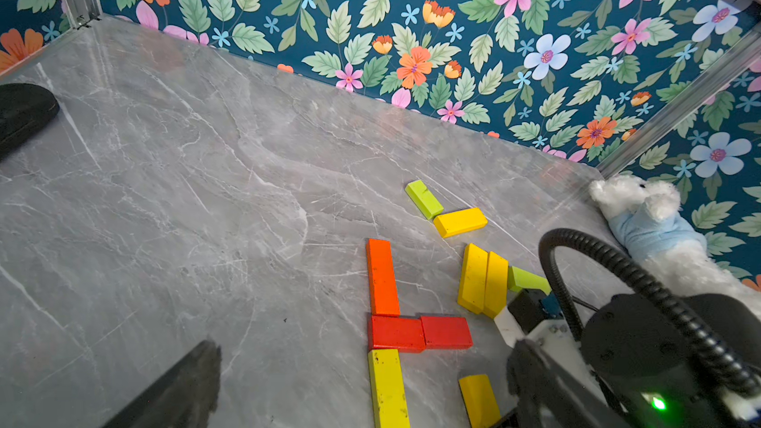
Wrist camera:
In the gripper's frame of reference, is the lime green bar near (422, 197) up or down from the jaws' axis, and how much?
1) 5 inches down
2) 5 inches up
1)
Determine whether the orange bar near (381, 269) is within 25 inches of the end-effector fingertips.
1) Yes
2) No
1)
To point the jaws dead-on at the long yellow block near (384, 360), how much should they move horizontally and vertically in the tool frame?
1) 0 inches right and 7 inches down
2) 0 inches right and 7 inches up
1)
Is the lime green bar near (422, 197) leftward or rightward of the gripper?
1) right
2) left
1)
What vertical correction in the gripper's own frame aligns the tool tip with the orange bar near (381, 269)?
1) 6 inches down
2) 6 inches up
1)
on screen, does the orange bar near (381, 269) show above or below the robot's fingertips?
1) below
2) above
2)
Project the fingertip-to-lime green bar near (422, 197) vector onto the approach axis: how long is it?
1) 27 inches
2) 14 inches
2)
